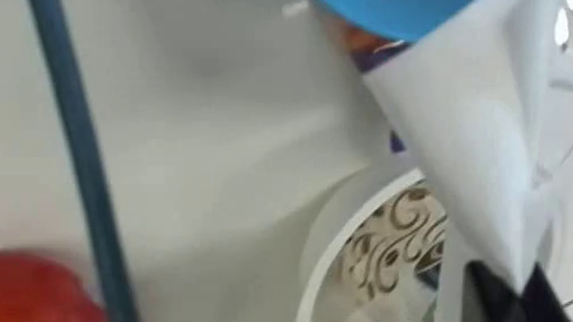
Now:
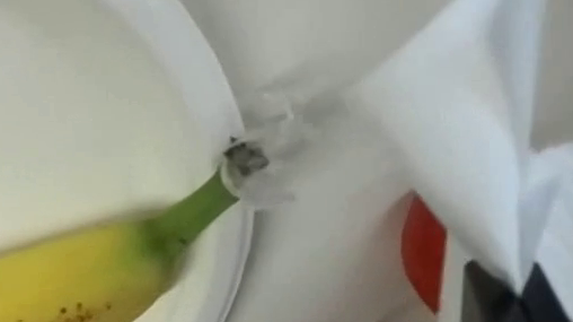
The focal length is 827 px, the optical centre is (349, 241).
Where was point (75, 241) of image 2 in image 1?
out of view
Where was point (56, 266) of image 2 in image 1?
out of view
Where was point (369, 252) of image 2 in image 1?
out of view
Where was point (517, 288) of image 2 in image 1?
on the gripper
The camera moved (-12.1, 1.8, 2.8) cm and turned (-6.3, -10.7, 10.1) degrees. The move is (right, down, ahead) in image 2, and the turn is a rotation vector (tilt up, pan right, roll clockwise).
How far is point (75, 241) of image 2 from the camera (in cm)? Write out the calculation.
Same point in image 1: out of view, so can't triangulate
Depth: about 25.8 cm
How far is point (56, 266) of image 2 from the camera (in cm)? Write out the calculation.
Same point in image 1: out of view, so can't triangulate
Depth: about 25.3 cm
